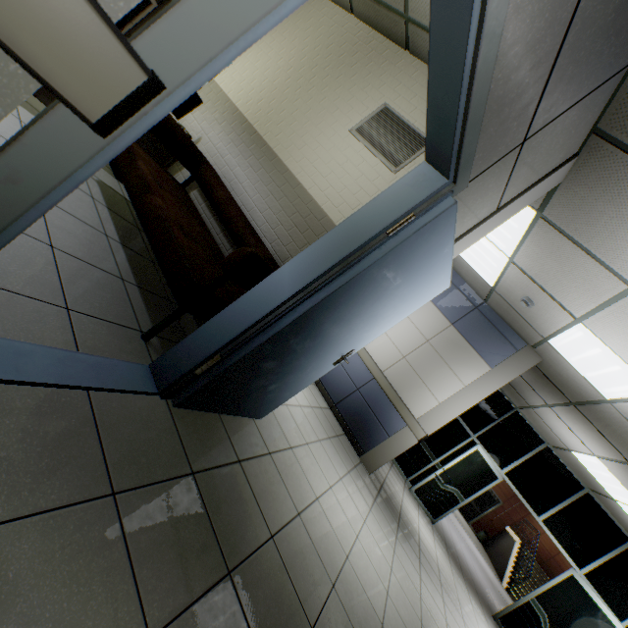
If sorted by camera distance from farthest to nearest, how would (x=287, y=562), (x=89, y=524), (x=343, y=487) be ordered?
(x=343, y=487)
(x=287, y=562)
(x=89, y=524)

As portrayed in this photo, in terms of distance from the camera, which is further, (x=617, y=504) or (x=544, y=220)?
(x=617, y=504)

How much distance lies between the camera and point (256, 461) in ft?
7.80

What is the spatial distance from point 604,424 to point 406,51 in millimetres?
5491

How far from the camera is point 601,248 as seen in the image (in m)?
2.68

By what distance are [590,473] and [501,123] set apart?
7.66 m

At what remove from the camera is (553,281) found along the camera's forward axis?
11.5 feet

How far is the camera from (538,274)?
366 centimetres

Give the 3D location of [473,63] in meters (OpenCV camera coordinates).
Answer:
(0.58, -0.91, 1.14)

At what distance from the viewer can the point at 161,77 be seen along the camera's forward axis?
692mm

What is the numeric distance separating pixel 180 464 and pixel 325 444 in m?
2.73

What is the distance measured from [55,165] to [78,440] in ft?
3.60

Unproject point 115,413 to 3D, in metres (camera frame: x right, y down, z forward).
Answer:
(-0.97, 0.49, 1.53)

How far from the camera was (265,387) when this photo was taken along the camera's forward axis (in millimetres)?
2334

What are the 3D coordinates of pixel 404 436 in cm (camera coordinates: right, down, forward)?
(149, 200, 515)

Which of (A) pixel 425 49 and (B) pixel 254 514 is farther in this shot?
(A) pixel 425 49

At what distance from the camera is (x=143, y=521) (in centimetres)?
131

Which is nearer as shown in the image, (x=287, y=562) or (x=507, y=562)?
(x=287, y=562)

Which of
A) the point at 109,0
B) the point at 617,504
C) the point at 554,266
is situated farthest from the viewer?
the point at 617,504

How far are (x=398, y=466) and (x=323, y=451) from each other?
5.13 meters

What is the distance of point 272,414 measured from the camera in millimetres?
3201

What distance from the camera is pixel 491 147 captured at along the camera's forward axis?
1.68 metres

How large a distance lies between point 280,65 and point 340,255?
11.1ft
